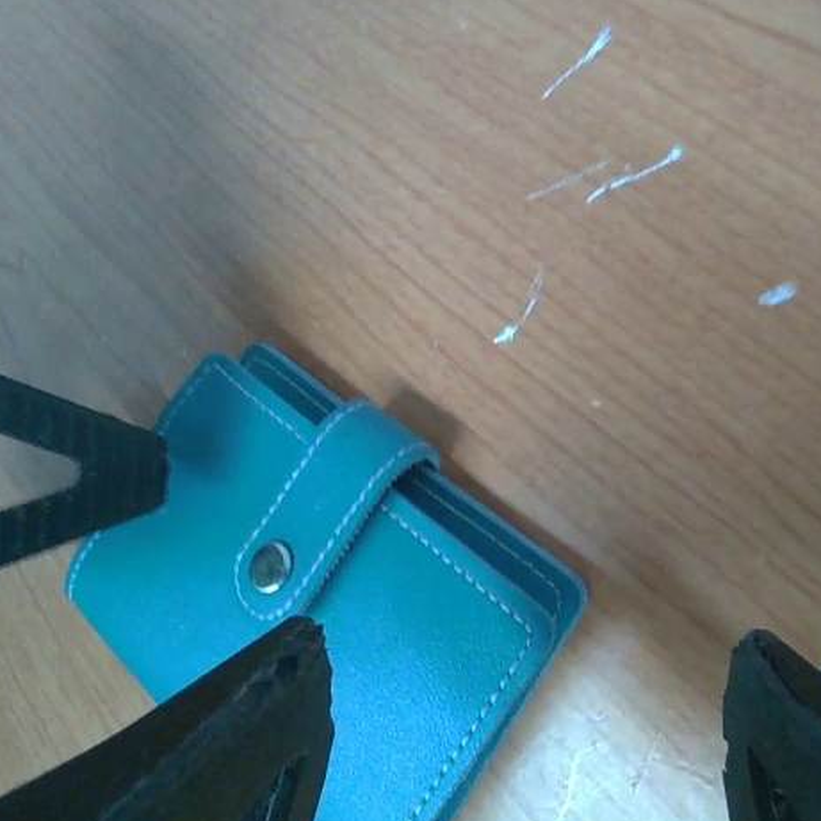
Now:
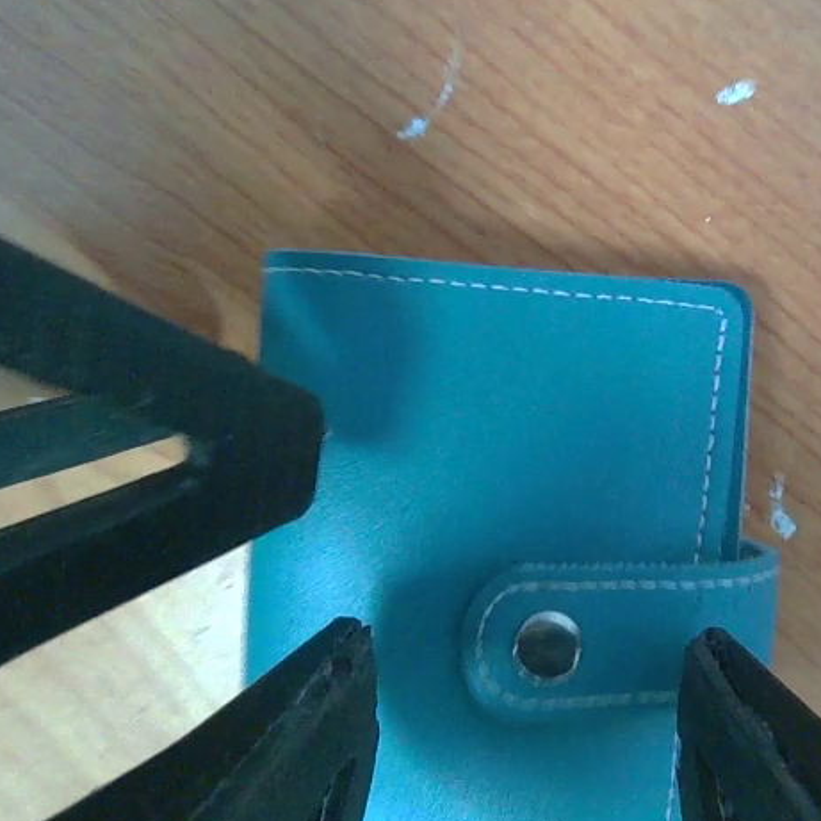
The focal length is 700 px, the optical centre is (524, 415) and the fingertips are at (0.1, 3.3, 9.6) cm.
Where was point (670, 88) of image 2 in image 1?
[716, 293]
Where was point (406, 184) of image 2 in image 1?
[499, 379]
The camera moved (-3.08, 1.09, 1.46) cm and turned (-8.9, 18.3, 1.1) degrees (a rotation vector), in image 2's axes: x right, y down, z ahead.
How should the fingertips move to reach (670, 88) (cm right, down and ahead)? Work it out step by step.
Same point in image 1: (716, 293)
Lens distortion: small
Without the rotation = (716, 293) rotated by (8.9, -18.3, -1.1) degrees = (487, 181)
Shift in x = 487 - 670 = -183 px
Pixels from centre = 487 - 524 = -37 px
Depth = (focal length × move right - pixels from centre × move ahead) / shift = (700 × (-3.08) - (-37) × 1.46) / (-183) = (-2156 - (-54.02)) / (-183) = -2101.98 / (-183) = 11.5 cm
Right of the camera = (x - centre x) × depth / focal length = (670 - 524) × 11.5 / 700 = 2.4 cm
Down from the camera = (y - centre y) × depth / focal length = (88 - 415) × 11.5 / 700 = -5.4 cm
From the fingertips = (right, down, depth) - fingertips = (2.4, -5.4, 11.5) - (0.1, 3.3, 9.6) = (2.3, -8.7, 1.9) cm
Between the fingers? no
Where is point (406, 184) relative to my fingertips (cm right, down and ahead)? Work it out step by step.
Same point in image 1: (499, 379)
Lens distortion: small
Without the rotation = (499, 379) rotated by (8.9, -18.3, -1.1) degrees = (259, 264)
Shift in x = 259 - 406 = -147 px
Pixels from centre = 259 - 524 = -265 px
Depth = (focal length × move right - pixels from centre × move ahead) / shift = (700 × (-3.08) - (-265) × 1.46) / (-147) = (-2156 - (-386.9)) / (-147) = -1769.1 / (-147) = 12.0 cm
Right of the camera = (x - centre x) × depth / focal length = (406 - 524) × 12.0 / 700 = -2.0 cm
Down from the camera = (y - centre y) × depth / focal length = (184 - 415) × 12.0 / 700 = -4.0 cm
From the fingertips = (right, down, depth) - fingertips = (-2.0, -4.0, 12.0) - (0.1, 3.3, 9.6) = (-2.1, -7.3, 2.4) cm
Between the fingers? no
